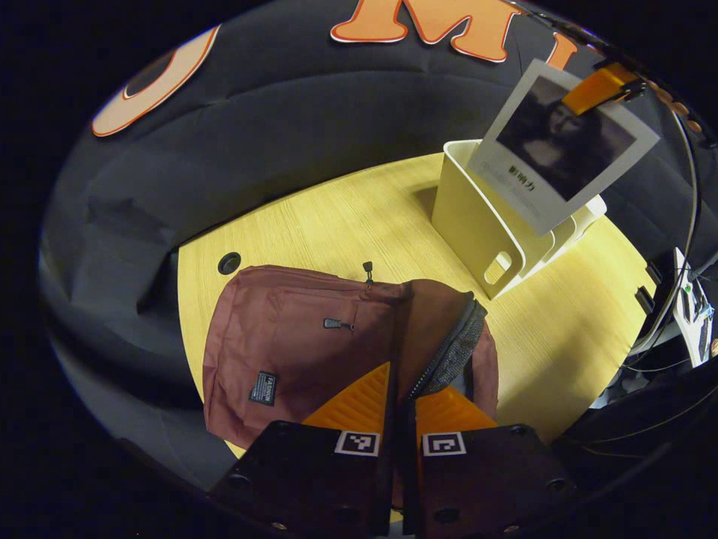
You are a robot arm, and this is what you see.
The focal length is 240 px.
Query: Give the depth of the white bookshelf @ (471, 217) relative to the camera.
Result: 33.6 cm
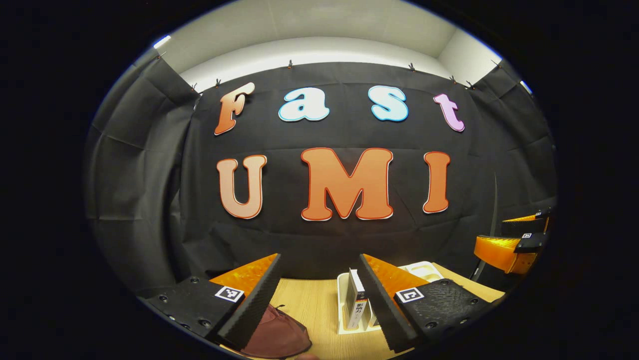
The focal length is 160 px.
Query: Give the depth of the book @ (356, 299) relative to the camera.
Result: 30.3 cm
